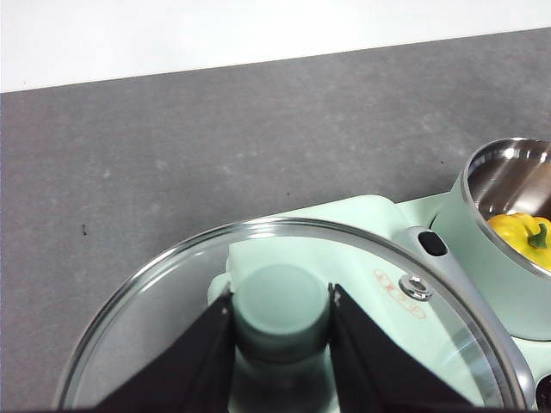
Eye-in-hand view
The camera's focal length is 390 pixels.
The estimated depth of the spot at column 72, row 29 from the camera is 0.53 metres.
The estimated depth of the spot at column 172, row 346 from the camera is 0.09 metres.
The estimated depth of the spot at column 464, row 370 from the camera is 0.15 metres.
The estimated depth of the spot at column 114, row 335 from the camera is 0.16 metres.
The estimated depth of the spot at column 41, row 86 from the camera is 0.57 metres.
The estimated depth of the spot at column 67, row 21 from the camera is 0.52 metres.
